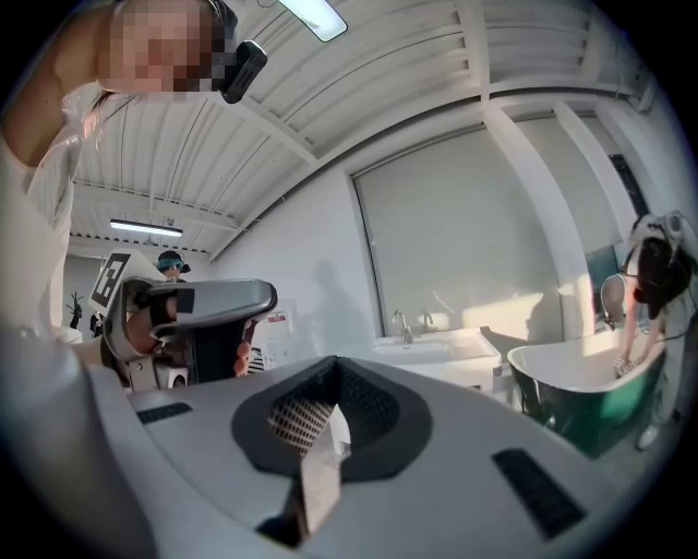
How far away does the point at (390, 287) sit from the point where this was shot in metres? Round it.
1.3
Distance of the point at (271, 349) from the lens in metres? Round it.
1.4
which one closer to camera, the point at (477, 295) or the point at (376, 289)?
point at (477, 295)
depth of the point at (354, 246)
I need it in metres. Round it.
1.4
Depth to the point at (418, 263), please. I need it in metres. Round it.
1.2
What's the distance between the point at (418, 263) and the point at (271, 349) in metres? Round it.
1.5
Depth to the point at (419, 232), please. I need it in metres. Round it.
1.2
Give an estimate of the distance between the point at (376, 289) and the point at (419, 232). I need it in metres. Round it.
0.6
